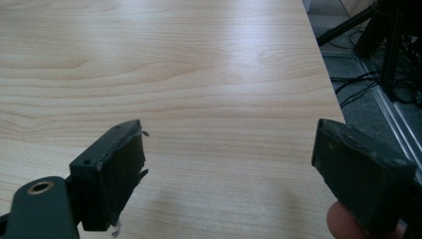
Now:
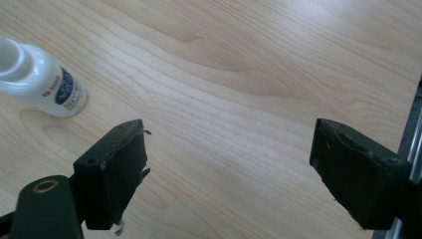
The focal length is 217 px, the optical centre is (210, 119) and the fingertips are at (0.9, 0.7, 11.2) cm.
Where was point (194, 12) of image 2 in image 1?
[82, 45]
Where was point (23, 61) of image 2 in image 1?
out of view
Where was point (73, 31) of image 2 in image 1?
out of view
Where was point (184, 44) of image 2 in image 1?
[74, 69]
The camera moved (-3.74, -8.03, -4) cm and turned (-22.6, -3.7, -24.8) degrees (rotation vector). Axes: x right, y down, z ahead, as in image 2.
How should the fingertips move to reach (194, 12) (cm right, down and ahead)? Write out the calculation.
Match in image 1: (82, 45)
Lens distortion: small
Corrected for the turn = (82, 45) rotated by (22.6, 3.7, 24.8) degrees = (139, -129)
Disparity in y = -129 - 12 = -141 px
Pixels from centre = -129 - 119 = -248 px
Depth = (focal length · move down - pixels from centre · move ahead) / disparity = (217 · (-8.03) - (-248) · (-4)) / (-141) = (-1742.51 - 992) / (-141) = -2734.51 / (-141) = 19.4 cm
Right of the camera = (x - centre x) · depth / focal length = (194 - 210) · 19.4 / 217 = -1.4 cm
Down from the camera = (y - centre y) · depth / focal length = (12 - 119) · 19.4 / 217 = -9.6 cm
From the fingertips = (right, down, depth) - fingertips = (-1.4, -9.6, 19.4) - (0.9, 0.7, 11.2) = (-2.3, -10.3, 8.2) cm
Would closing now pinch that exact spot? no
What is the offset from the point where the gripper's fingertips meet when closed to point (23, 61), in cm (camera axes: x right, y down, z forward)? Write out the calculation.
Match in image 1: out of view, so can't triangulate
Estimated depth ≈ 10.6 cm
Right of the camera = (x - centre x) · depth / focal length = (23 - 210) · 10.6 / 217 = -9.1 cm
Down from the camera = (y - centre y) · depth / focal length = (61 - 119) · 10.6 / 217 = -2.8 cm
From the fingertips = (right, down, depth) - fingertips = (-9.1, -2.8, 10.6) - (0.9, 0.7, 11.2) = (-10.0, -3.5, -0.6) cm
Would closing now pinch that exact spot? no
